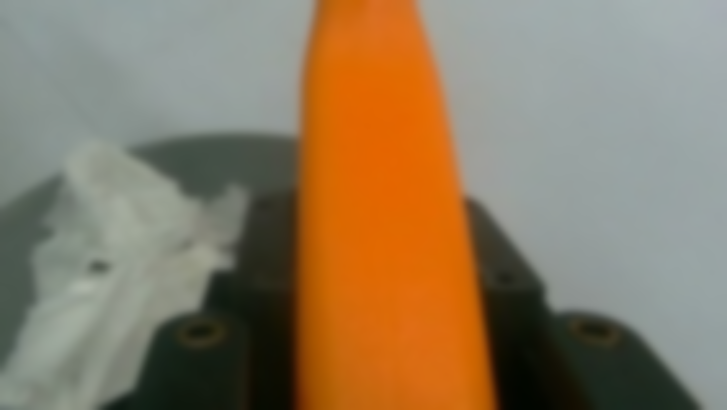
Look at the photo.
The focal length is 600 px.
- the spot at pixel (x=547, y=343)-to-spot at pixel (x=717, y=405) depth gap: 4.0 in.
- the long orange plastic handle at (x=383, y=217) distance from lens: 3.2 in.
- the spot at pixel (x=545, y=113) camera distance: 9.4 in.
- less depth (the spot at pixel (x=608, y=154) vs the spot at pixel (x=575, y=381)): The spot at pixel (x=575, y=381).
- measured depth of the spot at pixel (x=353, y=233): 3.1 in.
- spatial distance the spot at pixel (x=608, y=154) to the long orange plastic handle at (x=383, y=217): 6.7 in.
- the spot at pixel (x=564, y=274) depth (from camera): 7.8 in.
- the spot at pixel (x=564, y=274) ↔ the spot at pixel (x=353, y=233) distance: 5.4 in.
